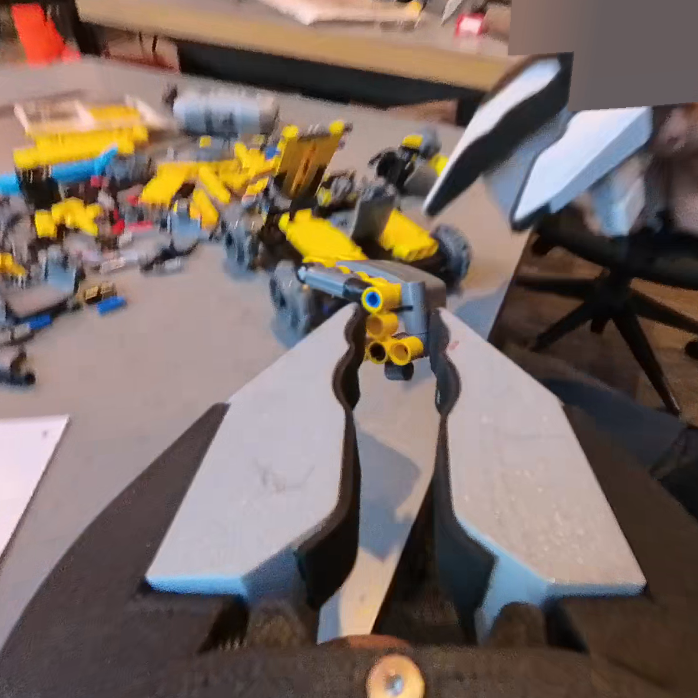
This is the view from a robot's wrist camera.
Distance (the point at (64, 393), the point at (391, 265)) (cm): 17.7
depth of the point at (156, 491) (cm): 8.0
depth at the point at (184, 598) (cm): 6.4
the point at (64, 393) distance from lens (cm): 24.5
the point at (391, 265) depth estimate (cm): 16.7
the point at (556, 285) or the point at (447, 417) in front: point at (447, 417)
